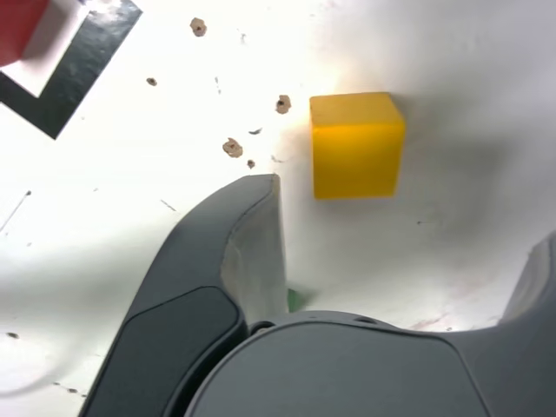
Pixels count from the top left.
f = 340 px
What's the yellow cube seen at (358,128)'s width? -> 40 millimeters
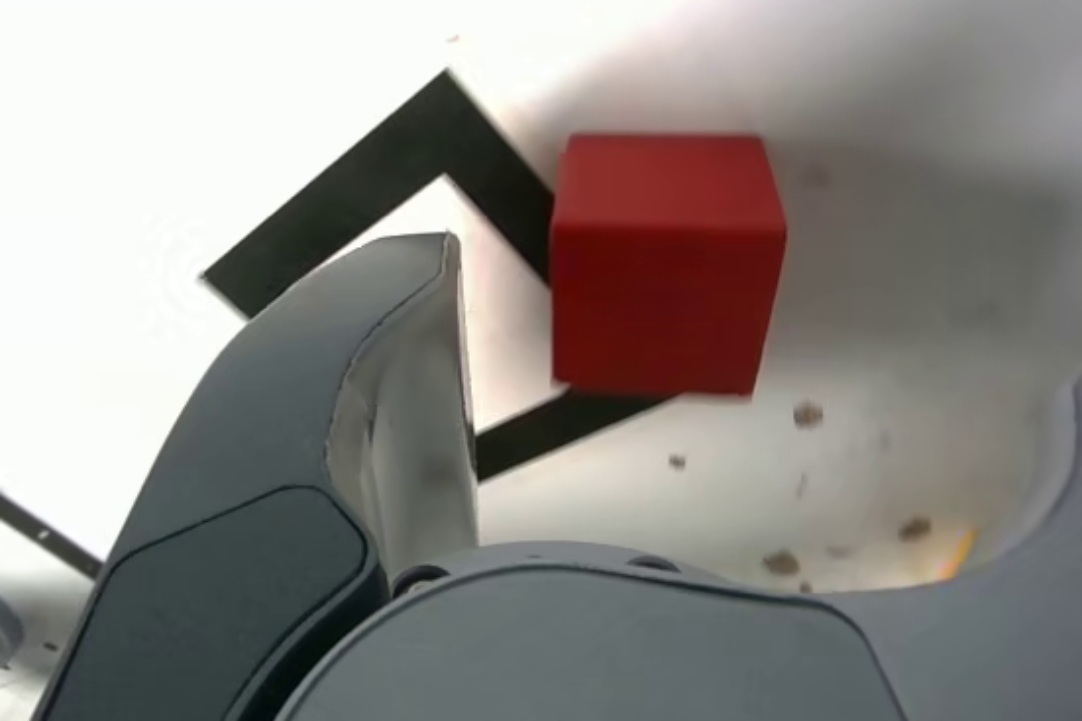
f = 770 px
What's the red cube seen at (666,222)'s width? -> 40 millimeters
